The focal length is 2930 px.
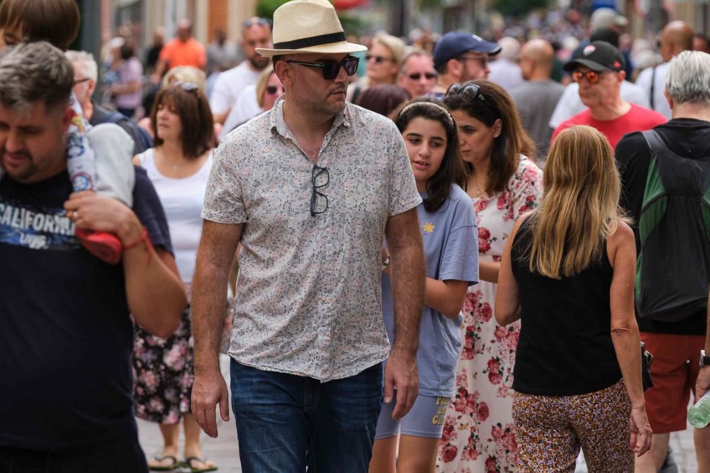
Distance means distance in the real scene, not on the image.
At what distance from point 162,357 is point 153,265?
834 centimetres

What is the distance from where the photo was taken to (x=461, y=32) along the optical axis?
17993mm

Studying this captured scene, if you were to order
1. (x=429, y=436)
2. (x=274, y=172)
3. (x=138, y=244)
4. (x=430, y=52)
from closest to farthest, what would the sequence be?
(x=138, y=244), (x=274, y=172), (x=429, y=436), (x=430, y=52)

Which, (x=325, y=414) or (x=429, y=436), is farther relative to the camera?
(x=429, y=436)

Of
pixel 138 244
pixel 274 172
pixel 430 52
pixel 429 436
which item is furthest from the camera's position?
pixel 430 52

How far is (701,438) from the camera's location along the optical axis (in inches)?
492

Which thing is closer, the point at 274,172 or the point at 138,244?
the point at 138,244

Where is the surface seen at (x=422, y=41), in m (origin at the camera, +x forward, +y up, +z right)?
(34.22, 2.28, 0.79)

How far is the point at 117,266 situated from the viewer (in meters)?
7.34

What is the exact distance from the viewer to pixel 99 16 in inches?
1004

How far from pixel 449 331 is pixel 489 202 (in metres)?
1.08

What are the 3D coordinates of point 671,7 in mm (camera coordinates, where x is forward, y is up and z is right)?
(58537, 4574, 6335)

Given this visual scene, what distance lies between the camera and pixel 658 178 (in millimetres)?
12355

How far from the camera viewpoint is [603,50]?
1530 cm

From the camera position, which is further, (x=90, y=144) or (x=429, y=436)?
(x=429, y=436)

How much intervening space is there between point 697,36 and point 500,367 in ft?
54.2

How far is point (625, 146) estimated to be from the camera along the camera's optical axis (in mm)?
12574

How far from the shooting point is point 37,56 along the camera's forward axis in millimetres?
7026

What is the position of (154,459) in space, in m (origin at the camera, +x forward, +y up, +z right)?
(15.76, -1.20, -1.08)

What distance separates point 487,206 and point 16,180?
4972mm

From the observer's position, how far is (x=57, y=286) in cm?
719

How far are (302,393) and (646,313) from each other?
11.7 feet

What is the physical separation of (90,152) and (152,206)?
40 cm
